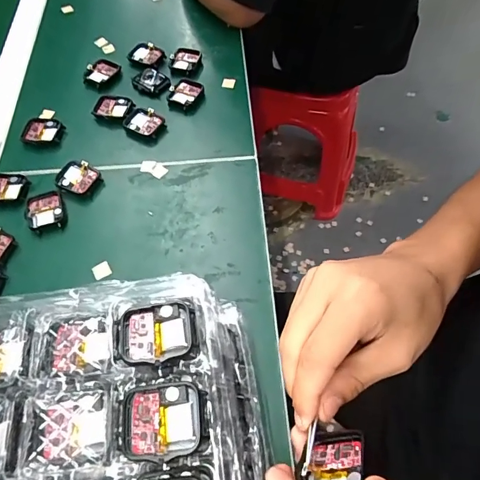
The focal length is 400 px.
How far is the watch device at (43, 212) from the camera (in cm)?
42.2
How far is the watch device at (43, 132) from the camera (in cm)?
48.0
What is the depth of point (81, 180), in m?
0.434
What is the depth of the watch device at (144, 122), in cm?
48.7
